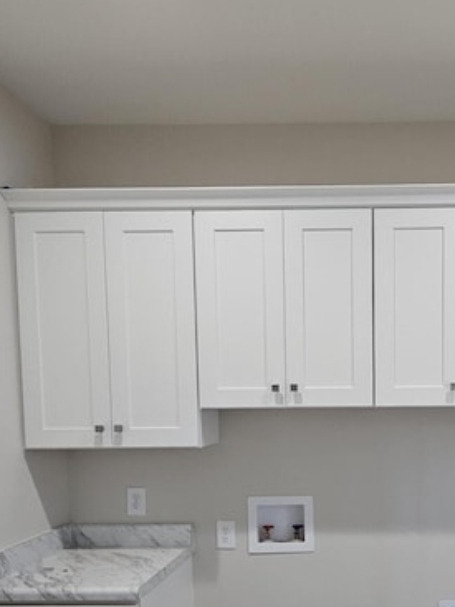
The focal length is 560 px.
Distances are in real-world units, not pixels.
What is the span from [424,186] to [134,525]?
1.95 meters

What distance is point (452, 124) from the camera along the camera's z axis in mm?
2598

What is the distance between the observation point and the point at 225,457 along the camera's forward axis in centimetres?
257

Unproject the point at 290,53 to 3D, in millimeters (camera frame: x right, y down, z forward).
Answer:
(263, -860, 2286)

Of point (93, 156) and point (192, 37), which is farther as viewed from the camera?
point (93, 156)

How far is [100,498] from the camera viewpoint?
2666mm

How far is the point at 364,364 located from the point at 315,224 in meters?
0.60

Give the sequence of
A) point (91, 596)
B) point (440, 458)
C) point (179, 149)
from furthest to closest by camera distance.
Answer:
point (179, 149), point (440, 458), point (91, 596)

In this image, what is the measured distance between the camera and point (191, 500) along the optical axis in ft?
8.46

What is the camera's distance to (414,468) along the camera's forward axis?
237 cm

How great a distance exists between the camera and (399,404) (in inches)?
85.4

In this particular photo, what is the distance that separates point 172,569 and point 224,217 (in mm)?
1484

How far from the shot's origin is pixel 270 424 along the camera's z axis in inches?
100

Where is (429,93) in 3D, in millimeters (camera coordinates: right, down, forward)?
(848, -828, 2423)

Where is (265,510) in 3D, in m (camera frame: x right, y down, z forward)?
(0.17, 0.98, 2.50)

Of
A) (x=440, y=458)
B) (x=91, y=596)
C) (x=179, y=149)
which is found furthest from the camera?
(x=179, y=149)

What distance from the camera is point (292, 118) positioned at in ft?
8.95

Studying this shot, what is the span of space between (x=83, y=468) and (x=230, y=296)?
1110mm

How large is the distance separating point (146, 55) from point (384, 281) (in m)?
1.19

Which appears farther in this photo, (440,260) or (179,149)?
(179,149)

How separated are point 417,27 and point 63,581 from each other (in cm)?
234

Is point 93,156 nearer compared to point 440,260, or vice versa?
point 440,260

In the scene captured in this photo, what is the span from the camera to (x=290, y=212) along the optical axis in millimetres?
2388
